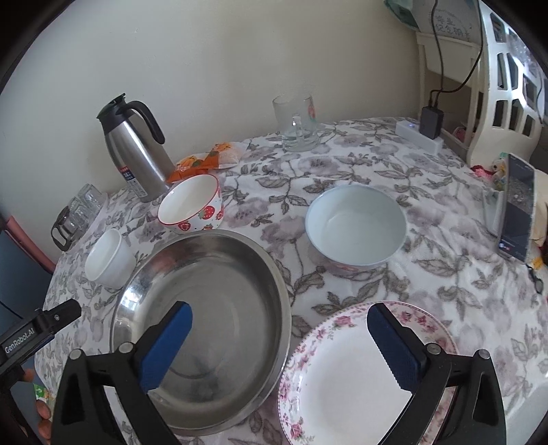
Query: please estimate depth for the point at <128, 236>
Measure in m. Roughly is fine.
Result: 0.38 m
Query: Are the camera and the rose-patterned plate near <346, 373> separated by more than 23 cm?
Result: no
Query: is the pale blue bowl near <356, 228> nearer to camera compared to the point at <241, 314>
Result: no
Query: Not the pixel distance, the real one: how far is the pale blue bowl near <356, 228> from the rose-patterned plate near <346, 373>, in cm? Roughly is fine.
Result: 17 cm
